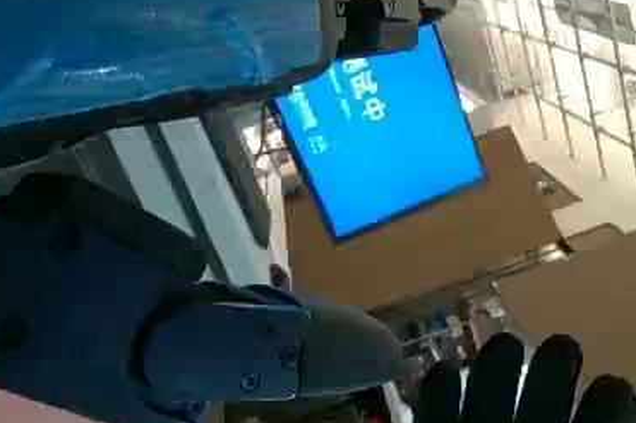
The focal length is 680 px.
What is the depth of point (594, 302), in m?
3.136
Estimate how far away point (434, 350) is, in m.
3.421
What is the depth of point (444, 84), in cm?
128.1
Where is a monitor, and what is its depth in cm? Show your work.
Pixel: (383, 144)
Edge pixels: (300, 166), (459, 103)
Span in the image = sqrt((459 - 300)**2 + (166 - 103)**2) = 171 px
Physical span ~ 33.2 cm
Distance from the camera = focal length * physical span / span in the image = 680 * 33.2 / 171 = 132.0 cm
